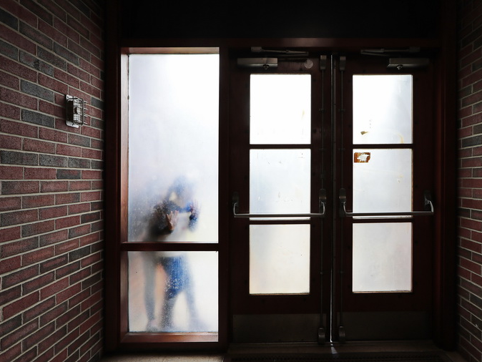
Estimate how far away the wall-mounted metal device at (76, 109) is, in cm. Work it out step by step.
Opposite edges: (75, 96), (75, 127)
True span ≈ 17.6 cm
Span in the image = 127 - 96 = 31 px
Focal length ≈ 350 px
Depth = focal length · true span / span in the image = 350 · 17.6 / 31 = 198.7 cm
